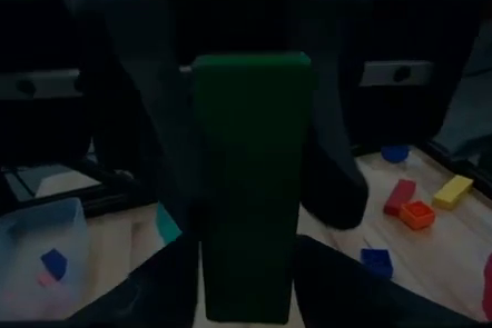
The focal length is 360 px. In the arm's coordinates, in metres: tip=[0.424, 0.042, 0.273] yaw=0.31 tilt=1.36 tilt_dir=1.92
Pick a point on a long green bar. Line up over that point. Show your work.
Long green bar: pixel (254, 89)
Going straight down, the gripper lands at: (249, 246)
Offset right in the picture ≈ 0.007 m
Offset up in the picture ≈ -0.007 m, after correcting for the viewing angle (in raw pixels, the point is above the landing spot)
Picture right, in the arm's axes = (cos(yaw), sin(yaw)) = (cos(0.31), sin(0.31)) = (0.952, 0.305)
Picture up, in the arm's axes = (-sin(yaw), cos(yaw)) = (-0.305, 0.952)
Move = offset right · picture right + offset up · picture up = 0.007 · (0.952, 0.305) + (-0.007) · (-0.305, 0.952) = (0.009, -0.005) m
Goal = tip + move = (0.424, 0.042) + (0.009, -0.005) = (0.433, 0.037) m
Length of the move = √(0.009² + (-0.005)²) = 0.010 m
Lined up before the move (within 0.02 m)? 0.010 < 0.02, so yes
